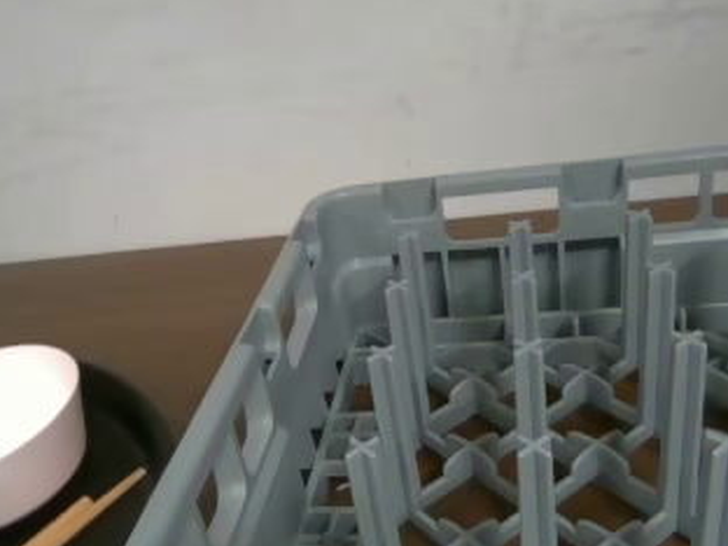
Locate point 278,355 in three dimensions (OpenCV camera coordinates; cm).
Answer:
(-3.7, 3.6, 32.3)

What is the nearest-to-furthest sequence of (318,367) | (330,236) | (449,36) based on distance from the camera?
(318,367), (330,236), (449,36)

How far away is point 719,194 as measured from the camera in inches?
23.42

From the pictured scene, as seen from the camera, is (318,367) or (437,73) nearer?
(318,367)

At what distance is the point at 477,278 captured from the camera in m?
0.423

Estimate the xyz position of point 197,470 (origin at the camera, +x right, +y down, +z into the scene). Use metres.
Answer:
(-0.054, 0.064, 0.238)

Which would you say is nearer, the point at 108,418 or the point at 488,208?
the point at 108,418

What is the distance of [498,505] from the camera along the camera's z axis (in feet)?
1.059

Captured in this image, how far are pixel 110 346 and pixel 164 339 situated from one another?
1.63 inches

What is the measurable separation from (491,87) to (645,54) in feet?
0.358

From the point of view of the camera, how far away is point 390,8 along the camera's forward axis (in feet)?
1.869

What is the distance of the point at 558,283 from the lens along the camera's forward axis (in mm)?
421

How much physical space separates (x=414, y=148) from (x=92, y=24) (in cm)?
27.5

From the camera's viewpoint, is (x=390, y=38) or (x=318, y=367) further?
(x=390, y=38)

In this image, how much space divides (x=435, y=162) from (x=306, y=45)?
0.135m

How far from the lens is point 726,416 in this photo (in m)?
0.359

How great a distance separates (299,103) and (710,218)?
326mm

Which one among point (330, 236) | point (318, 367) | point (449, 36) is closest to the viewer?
point (318, 367)

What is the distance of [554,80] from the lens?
0.580 metres

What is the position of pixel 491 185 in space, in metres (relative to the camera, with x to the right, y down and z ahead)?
(0.067, -0.046, 0.411)

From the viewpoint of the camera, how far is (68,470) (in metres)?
0.376

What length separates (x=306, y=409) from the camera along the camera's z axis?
0.352 m

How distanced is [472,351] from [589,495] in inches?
4.25
